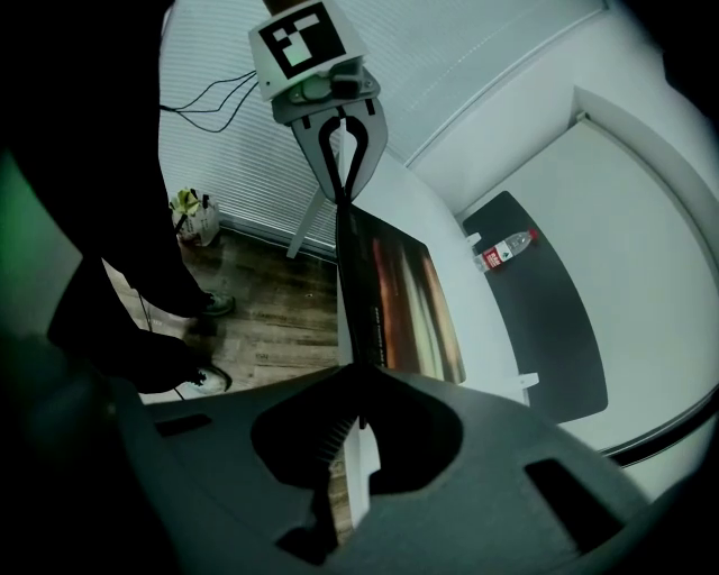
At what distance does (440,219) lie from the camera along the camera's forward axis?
53.0 cm

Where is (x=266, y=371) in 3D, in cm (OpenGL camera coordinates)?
(-46.2, -43.0, -71.3)

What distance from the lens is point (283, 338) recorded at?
83.5cm

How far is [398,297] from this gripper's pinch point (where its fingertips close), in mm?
99

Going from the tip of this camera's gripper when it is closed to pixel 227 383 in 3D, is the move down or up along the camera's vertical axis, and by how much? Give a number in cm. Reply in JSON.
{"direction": "down", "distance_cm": 39.3}

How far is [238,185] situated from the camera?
0.69 m

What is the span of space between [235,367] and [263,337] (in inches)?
7.99

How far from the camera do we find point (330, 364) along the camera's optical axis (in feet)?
2.97

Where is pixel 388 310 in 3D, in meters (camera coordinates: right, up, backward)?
(0.027, -0.027, -0.167)

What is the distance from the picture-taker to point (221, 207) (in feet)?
2.52

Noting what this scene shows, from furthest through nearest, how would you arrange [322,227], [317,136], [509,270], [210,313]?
[322,227] → [210,313] → [509,270] → [317,136]

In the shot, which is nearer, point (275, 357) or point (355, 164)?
point (355, 164)

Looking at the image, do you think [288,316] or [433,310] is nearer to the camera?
[433,310]

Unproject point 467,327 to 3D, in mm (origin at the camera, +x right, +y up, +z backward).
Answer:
(201, -83, -284)

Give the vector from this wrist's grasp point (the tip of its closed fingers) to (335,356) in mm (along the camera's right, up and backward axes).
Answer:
(-146, -378, -839)

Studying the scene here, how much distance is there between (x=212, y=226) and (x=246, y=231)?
0.26m

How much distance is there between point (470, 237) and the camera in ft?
2.00

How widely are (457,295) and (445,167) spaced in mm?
705

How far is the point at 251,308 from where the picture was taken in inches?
31.56

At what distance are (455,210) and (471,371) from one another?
0.95 meters

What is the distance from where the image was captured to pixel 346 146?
0.35m

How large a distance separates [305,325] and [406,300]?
0.86m

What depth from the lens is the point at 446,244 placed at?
424mm

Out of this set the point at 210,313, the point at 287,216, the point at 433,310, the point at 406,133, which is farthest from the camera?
the point at 287,216

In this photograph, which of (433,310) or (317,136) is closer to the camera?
(317,136)

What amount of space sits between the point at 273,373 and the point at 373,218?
0.86m

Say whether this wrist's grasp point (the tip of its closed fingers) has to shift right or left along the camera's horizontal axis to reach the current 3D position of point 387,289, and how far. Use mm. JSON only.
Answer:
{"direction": "right", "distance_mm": 35}
